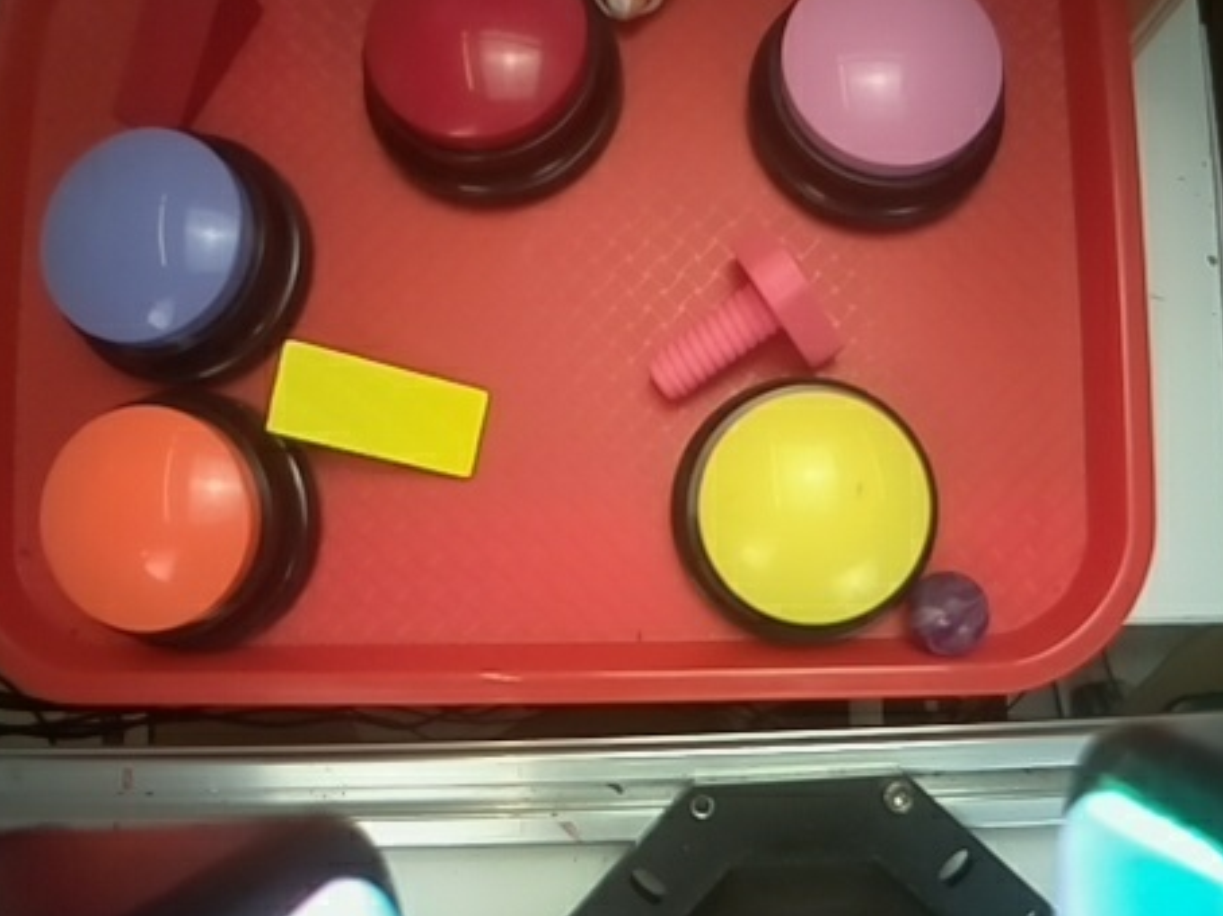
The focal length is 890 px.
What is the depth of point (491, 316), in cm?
29.3
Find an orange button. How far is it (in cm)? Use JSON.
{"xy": [157, 513], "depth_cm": 25.8}
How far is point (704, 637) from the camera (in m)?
0.293
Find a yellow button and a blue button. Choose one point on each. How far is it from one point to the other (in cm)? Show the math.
Yellow button: pixel (809, 502), depth ≈ 26.5 cm
Blue button: pixel (157, 238), depth ≈ 26.0 cm
Offset in the image plane ≈ 21.4 cm
Depth offset = 26.5 − 26.0 = 0.5 cm
Straight-line distance = √(offset in the image plane² + depth offset²) = √(21.4² + 0.5²) = 21.4 cm
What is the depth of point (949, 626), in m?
0.283
